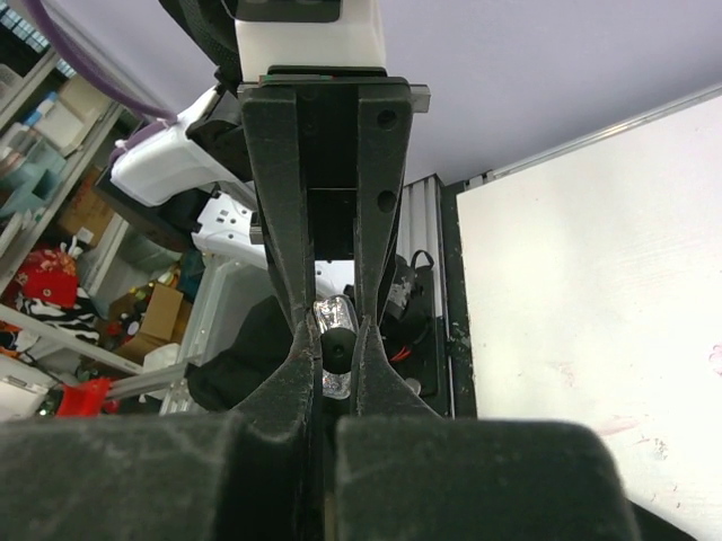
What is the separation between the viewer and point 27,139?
189.0 centimetres

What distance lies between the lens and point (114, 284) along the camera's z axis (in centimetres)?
223.3

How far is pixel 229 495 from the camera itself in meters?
0.04

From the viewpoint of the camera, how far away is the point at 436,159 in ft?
2.44

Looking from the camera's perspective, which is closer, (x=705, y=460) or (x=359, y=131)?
(x=359, y=131)

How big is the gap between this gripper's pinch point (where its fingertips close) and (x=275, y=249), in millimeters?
55

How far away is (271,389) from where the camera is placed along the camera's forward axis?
0.09 m

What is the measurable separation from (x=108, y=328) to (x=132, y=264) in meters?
0.49

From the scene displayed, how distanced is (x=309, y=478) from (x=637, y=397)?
0.47m

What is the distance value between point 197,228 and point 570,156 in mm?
516

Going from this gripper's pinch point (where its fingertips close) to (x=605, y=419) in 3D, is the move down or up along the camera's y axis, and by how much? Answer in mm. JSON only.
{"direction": "down", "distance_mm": 126}

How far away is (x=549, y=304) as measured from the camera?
531 millimetres

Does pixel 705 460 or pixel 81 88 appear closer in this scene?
pixel 705 460

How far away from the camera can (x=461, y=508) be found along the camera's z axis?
0.03 meters

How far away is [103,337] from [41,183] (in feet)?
2.38

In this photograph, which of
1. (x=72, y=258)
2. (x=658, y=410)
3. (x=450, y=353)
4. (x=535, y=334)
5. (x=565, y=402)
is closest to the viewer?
(x=658, y=410)

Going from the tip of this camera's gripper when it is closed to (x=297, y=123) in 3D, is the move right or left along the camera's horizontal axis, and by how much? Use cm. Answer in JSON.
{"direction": "left", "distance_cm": 2.0}

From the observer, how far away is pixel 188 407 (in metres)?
0.79

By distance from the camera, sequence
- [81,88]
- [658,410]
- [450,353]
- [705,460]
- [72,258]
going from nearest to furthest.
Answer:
[705,460] < [658,410] < [450,353] < [72,258] < [81,88]

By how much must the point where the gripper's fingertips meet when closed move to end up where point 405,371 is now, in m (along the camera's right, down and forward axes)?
(0.060, 0.108, 0.427)

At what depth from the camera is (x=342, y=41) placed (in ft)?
0.57

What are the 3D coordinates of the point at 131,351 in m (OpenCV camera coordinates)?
(-1.071, 0.360, 2.024)

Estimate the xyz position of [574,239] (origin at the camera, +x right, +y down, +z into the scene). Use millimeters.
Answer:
(267, -42, 558)

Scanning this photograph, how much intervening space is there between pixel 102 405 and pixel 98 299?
1.25 m

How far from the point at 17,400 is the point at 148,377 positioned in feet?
0.81

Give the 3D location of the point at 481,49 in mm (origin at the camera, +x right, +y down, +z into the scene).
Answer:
(156, -298, 584)

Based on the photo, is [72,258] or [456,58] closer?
[456,58]
